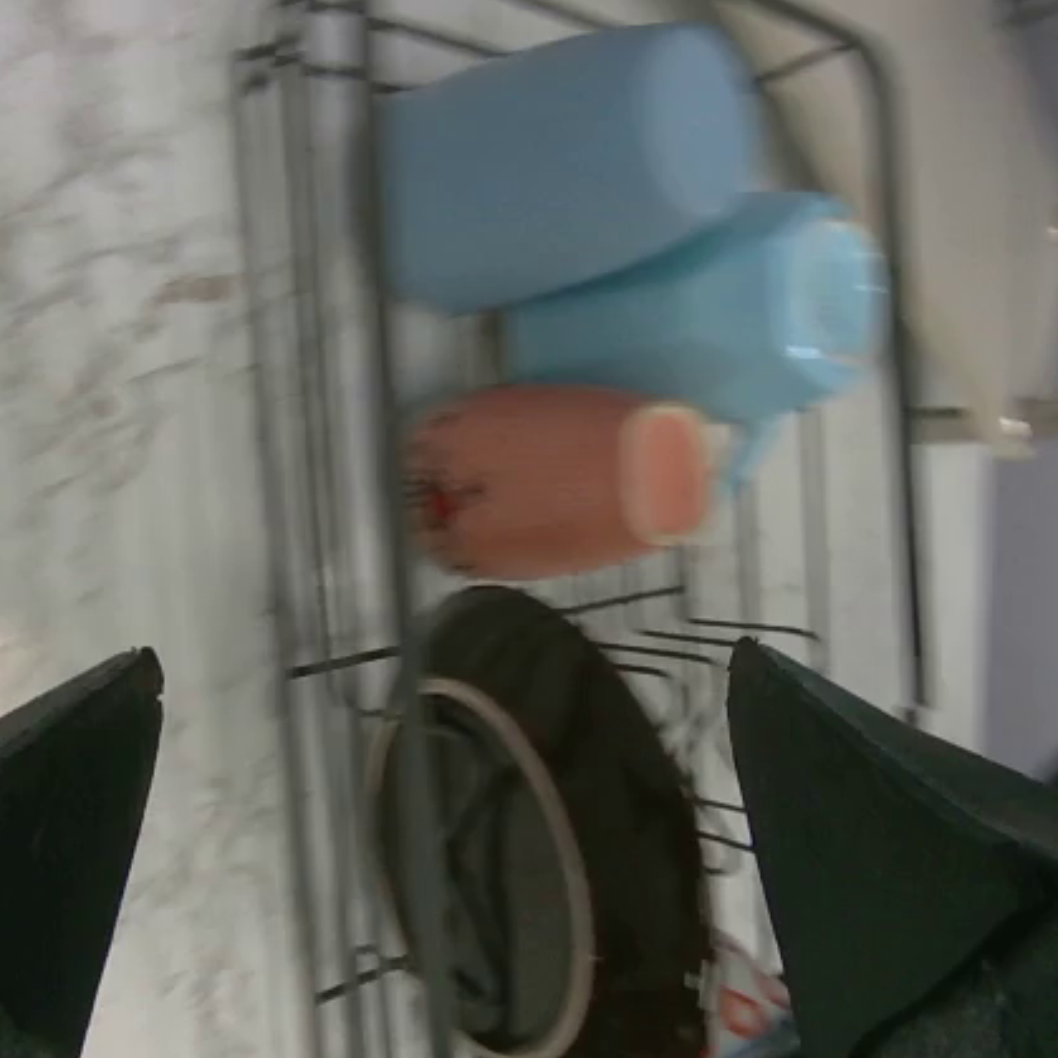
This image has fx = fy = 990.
The breadth of the light-blue cup at (546, 167) is about 7 cm.
For the light-blue cup at (546, 167) versus the rack, the deeper object is the rack.
The object referred to as the light-blue cup at (546, 167) is roughly 12 cm long.
